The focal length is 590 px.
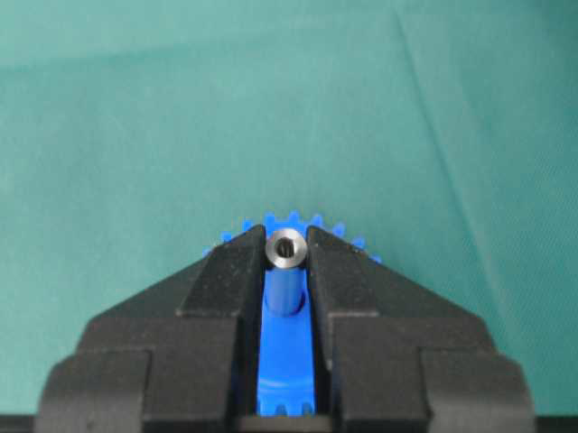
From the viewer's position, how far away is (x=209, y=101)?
0.289m

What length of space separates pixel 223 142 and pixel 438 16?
0.132 meters

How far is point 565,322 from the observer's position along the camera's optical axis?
0.237m

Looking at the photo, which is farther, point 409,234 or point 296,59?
point 296,59

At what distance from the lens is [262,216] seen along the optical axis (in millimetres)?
262

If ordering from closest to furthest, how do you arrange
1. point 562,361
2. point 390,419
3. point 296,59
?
point 390,419
point 562,361
point 296,59

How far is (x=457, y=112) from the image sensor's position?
0.280 meters

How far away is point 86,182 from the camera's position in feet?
0.896

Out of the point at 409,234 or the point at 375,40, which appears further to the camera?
the point at 375,40

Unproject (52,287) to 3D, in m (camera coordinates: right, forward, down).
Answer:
(-0.100, 0.253, 0.027)

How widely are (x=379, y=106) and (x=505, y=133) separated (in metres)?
0.060

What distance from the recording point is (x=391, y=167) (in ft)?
0.884

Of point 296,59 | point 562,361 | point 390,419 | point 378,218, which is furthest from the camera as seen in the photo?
point 296,59

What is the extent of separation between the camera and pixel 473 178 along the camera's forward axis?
10.44 inches

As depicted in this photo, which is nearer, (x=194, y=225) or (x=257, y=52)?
(x=194, y=225)

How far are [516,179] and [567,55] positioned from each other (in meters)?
0.078

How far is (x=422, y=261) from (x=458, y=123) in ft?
0.239

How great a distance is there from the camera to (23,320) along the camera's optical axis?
0.811 ft

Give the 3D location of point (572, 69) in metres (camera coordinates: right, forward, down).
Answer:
(0.140, 0.287, -0.076)

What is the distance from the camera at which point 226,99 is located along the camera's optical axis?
11.38 inches

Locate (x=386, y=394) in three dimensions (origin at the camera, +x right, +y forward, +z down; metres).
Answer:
(0.013, 0.078, 0.023)

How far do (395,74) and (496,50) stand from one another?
0.174ft

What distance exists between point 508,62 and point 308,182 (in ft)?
0.391
